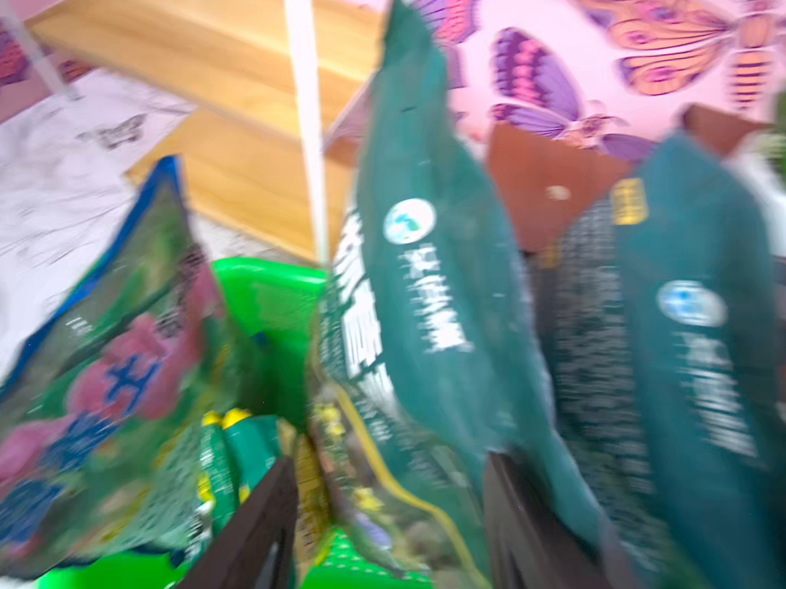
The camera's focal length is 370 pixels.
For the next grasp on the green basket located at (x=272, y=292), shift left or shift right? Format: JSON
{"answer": "left"}
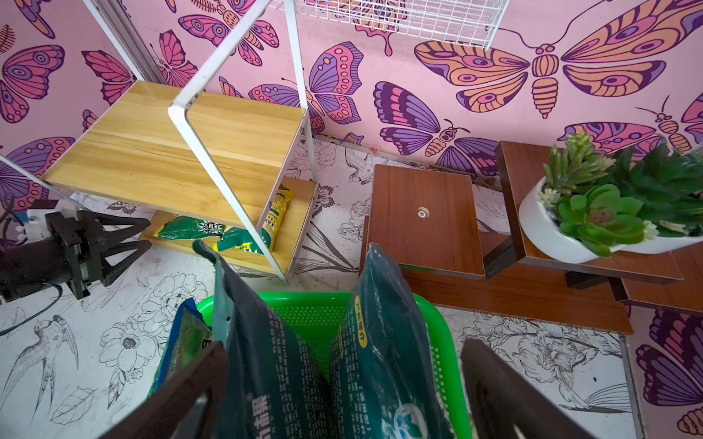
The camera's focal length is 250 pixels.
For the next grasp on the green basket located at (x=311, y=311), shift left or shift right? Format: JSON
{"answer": "left"}
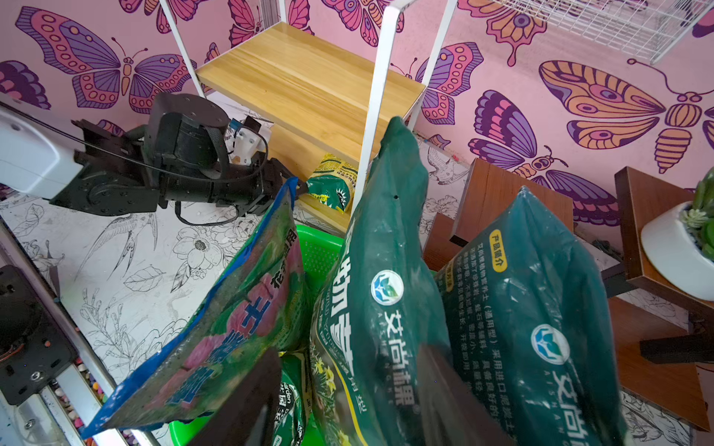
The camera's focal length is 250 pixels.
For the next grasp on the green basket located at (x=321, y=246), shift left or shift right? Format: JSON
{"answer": "left"}
